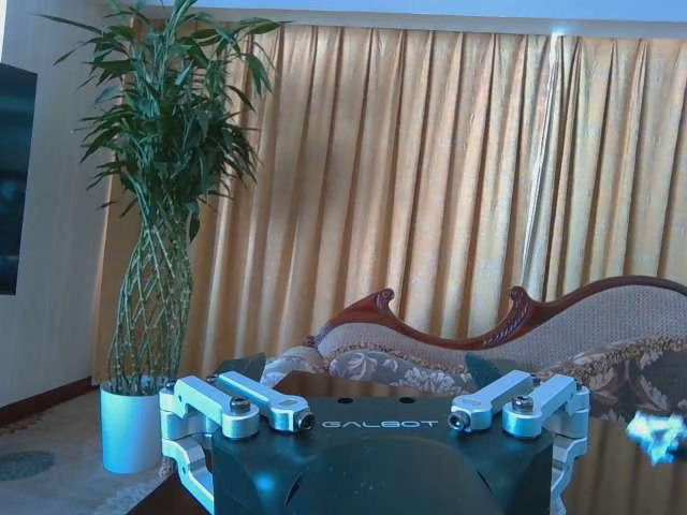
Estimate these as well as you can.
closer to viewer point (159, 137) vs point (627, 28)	Point (159, 137)
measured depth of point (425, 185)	2.4 m
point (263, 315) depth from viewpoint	2.5 m
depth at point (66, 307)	2.4 m
